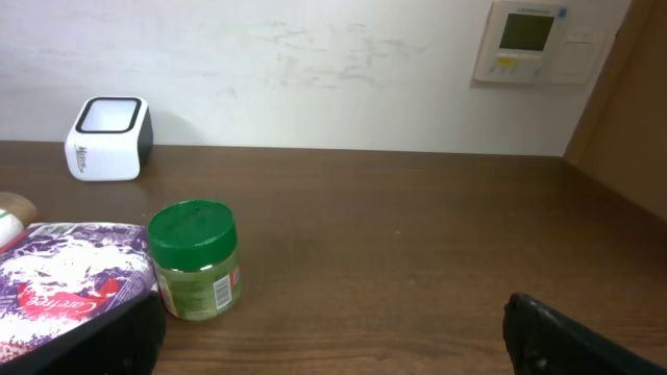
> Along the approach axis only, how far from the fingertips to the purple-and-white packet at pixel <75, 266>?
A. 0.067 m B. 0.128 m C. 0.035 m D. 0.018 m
B. 0.128 m
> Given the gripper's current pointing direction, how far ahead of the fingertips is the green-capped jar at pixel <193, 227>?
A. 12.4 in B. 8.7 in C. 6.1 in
C. 6.1 in
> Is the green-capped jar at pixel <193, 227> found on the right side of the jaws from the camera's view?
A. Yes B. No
B. No
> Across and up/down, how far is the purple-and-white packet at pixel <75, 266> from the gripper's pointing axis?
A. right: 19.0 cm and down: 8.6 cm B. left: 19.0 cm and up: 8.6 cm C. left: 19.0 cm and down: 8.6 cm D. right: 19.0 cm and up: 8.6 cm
C. left: 19.0 cm and down: 8.6 cm
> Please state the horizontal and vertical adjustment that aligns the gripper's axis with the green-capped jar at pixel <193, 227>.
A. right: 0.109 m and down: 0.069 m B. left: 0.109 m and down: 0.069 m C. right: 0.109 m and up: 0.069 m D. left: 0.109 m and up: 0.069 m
B. left: 0.109 m and down: 0.069 m
